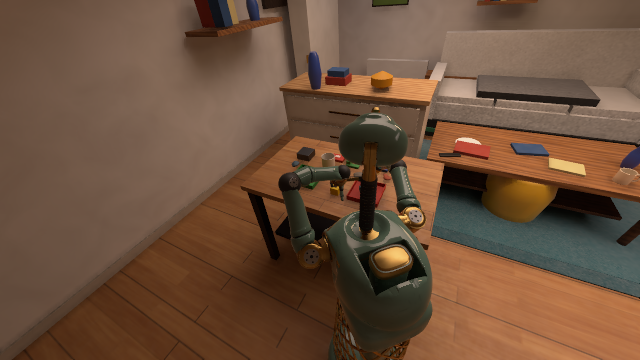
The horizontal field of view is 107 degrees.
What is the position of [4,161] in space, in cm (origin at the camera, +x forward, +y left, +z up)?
(141.5, 186.7, 10.9)

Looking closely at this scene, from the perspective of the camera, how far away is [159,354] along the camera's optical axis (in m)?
1.58

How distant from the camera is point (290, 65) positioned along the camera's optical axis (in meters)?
3.64

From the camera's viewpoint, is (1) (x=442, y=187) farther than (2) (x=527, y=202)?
Yes

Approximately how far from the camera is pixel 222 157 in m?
2.88

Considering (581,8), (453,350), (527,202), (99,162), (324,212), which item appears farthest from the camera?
(581,8)

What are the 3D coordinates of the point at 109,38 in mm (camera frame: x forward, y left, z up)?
(1708, 1503, 1011)

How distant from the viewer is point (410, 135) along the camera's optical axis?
227.1 cm

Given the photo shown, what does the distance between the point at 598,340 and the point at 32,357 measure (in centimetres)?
365.8

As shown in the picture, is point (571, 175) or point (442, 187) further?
point (442, 187)

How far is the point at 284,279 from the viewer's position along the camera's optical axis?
1.92 meters

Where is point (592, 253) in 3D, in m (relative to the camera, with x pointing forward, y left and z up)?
(1.867, -2.128, -0.574)

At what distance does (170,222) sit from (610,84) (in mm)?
5299

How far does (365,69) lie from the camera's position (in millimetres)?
4701

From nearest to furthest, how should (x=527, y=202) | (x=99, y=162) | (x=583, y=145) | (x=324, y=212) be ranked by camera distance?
(x=324, y=212) < (x=99, y=162) < (x=527, y=202) < (x=583, y=145)

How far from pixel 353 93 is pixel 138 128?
190.4 centimetres

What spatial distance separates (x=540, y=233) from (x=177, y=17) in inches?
143.16

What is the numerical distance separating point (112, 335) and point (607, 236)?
12.802 ft

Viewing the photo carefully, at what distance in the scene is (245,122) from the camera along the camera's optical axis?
308.1 cm

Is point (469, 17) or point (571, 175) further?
point (469, 17)

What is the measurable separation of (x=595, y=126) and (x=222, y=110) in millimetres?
4049

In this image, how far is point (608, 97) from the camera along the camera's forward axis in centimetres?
266.6

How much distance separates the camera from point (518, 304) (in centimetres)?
164.5
